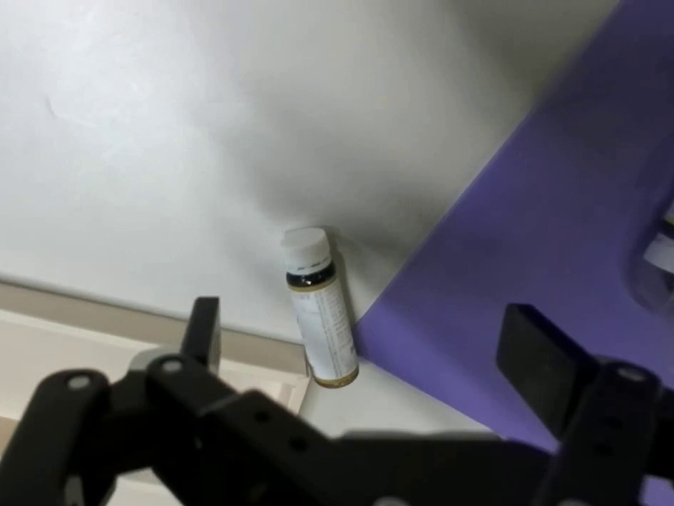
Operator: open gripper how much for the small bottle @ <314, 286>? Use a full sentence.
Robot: The breadth of the small bottle @ <314, 286> is about 23 mm.
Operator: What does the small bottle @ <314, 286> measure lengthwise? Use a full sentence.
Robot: Tip to tip, the small bottle @ <314, 286> measures about 80 mm.
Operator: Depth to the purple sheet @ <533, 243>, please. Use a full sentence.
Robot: In camera coordinates, the purple sheet has a depth of 250 mm.
